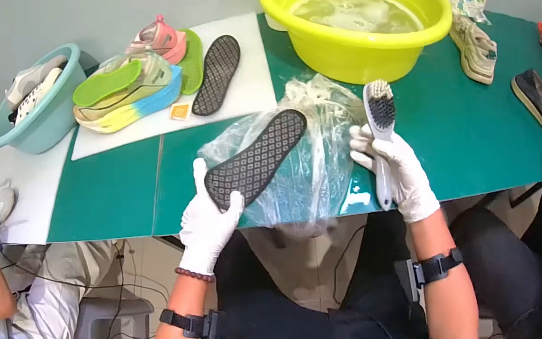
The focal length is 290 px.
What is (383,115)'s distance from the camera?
40.0cm

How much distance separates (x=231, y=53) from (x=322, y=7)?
246 millimetres

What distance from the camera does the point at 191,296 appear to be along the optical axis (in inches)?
15.01

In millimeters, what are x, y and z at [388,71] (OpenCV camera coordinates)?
(247, -202, 532)

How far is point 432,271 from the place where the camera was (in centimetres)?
35.7

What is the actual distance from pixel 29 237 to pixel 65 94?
373 millimetres

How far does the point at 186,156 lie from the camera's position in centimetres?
59.3

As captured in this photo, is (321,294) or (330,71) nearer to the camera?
(330,71)

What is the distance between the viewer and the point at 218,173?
485 millimetres

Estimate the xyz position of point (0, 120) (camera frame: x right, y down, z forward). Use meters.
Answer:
(-0.771, -0.167, 0.542)

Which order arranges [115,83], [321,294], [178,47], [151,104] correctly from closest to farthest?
1. [115,83]
2. [151,104]
3. [178,47]
4. [321,294]

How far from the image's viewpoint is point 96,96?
1.748 feet

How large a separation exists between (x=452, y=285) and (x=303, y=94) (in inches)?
16.95

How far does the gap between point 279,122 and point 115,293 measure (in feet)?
2.790

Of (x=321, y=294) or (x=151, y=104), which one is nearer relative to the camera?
(x=151, y=104)

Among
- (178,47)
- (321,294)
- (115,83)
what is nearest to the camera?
(115,83)

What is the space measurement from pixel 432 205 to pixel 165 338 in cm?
44.1

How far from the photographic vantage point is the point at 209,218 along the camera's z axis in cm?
42.9

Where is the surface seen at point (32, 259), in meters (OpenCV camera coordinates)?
(-0.823, 0.301, 0.701)

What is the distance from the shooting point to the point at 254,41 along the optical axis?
2.121ft

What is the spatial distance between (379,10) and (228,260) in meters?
0.795

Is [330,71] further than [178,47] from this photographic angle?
No

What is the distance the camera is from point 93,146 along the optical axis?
0.589 m
